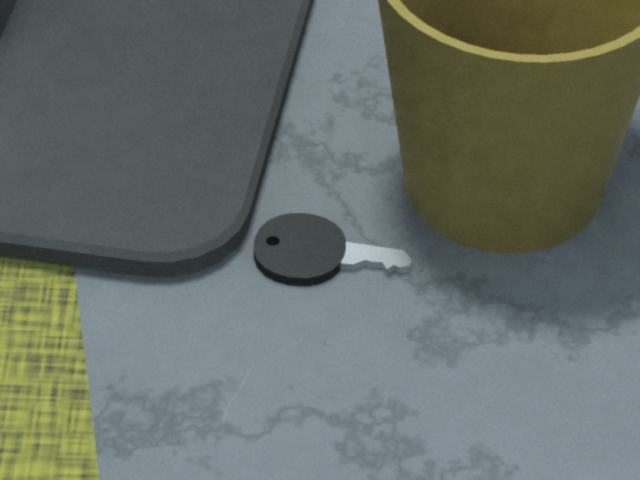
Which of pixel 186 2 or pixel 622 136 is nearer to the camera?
pixel 622 136

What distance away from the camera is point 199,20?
2.372 ft

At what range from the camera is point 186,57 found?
0.710 meters

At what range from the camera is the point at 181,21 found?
72.2 cm

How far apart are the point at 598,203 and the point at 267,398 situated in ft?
0.392

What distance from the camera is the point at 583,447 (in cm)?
61.3

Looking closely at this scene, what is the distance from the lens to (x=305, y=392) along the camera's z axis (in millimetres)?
625

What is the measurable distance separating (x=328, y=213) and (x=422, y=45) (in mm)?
82

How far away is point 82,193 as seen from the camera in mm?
665

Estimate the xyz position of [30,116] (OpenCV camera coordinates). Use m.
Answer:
(-0.087, -0.037, 0.689)

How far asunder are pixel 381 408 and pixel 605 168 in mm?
97

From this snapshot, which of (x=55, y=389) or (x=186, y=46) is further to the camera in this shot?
(x=186, y=46)

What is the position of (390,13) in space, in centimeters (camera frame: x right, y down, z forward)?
(1.9, -6.1, 61.8)

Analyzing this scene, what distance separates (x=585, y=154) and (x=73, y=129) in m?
0.155

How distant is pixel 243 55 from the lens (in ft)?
2.333

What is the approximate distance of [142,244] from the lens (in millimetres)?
651

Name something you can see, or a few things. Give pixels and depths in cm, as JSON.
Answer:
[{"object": "key", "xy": [316, 251], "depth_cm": 65.9}]
